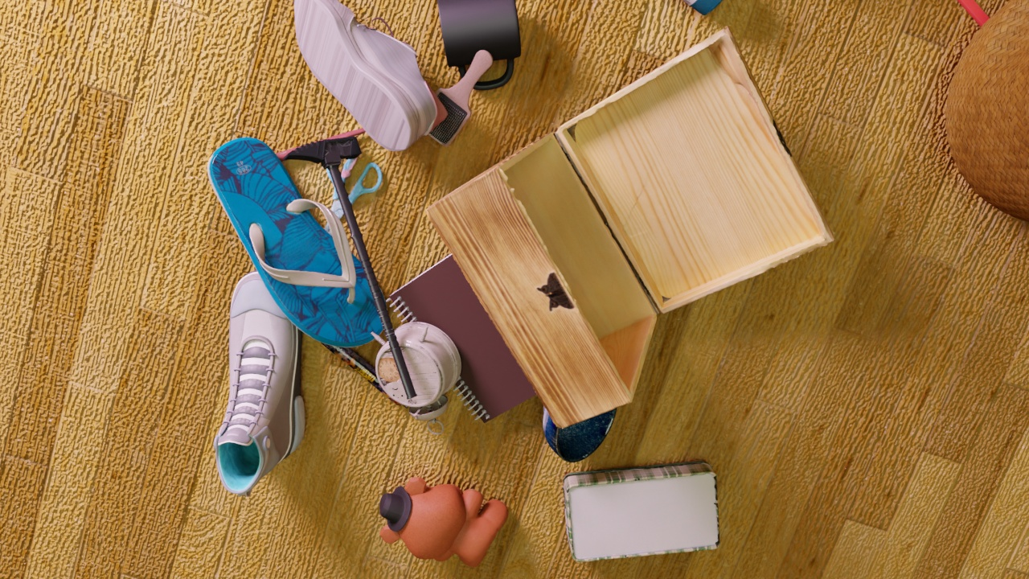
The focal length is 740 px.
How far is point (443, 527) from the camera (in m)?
0.92
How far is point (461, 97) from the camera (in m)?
0.87
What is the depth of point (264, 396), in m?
0.85
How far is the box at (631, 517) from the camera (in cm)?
99.6
